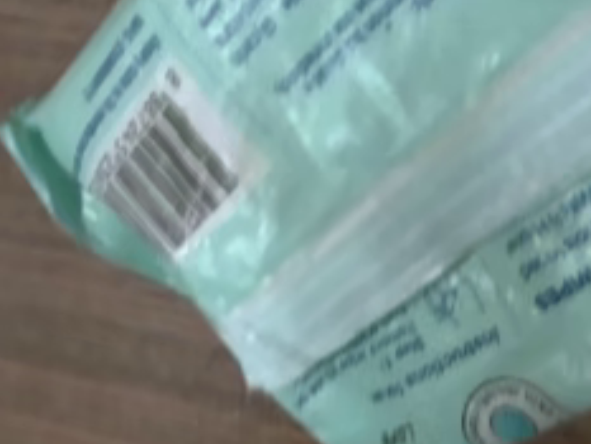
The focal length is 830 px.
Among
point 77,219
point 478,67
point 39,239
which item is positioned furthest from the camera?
point 39,239

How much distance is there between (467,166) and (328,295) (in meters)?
0.020

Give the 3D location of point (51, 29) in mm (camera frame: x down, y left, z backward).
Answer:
(-27, 34, -121)

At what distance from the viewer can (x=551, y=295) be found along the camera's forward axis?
2.92 inches

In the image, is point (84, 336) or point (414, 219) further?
point (84, 336)

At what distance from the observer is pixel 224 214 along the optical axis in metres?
0.088

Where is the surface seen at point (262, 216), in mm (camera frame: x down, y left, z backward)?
(0, 3, -86)

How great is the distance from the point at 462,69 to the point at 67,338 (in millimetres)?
97

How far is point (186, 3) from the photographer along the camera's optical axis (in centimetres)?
8.3

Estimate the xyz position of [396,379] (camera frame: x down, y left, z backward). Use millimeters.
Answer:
(16, -11, -85)

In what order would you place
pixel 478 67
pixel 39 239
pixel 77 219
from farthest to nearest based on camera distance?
1. pixel 39 239
2. pixel 77 219
3. pixel 478 67

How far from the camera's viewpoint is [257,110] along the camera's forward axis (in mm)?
83

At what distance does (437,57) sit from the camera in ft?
0.240

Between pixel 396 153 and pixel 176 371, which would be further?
pixel 176 371

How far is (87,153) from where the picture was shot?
9.7cm

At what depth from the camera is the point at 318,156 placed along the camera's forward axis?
0.265 feet

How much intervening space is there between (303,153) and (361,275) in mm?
13

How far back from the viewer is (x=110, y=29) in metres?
0.090

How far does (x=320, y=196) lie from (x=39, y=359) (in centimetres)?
8.8

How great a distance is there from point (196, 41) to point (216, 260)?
0.075 feet

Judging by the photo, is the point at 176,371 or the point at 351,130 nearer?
the point at 351,130

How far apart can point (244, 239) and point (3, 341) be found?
81mm

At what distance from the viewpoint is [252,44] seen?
0.081 metres
